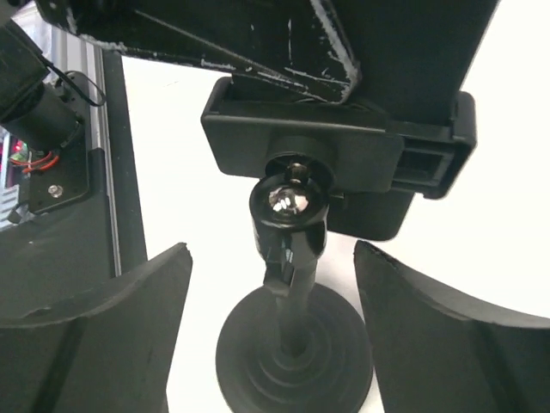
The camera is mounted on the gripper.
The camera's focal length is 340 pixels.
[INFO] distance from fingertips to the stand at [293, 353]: 0.12 m
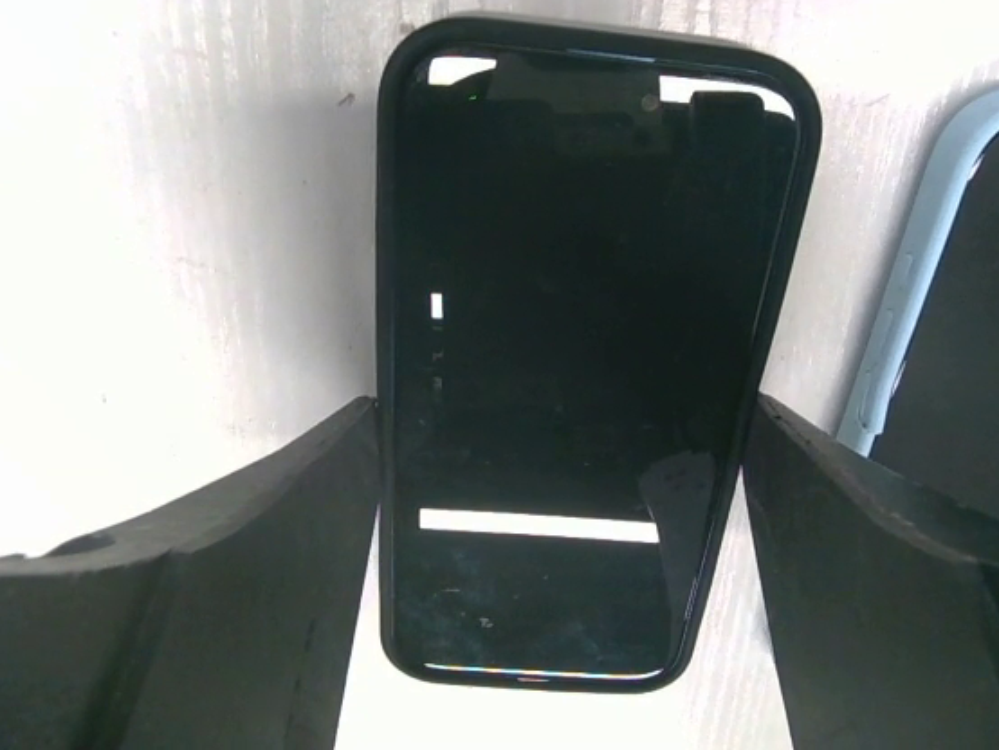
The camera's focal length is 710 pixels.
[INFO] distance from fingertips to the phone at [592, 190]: 0.05 m
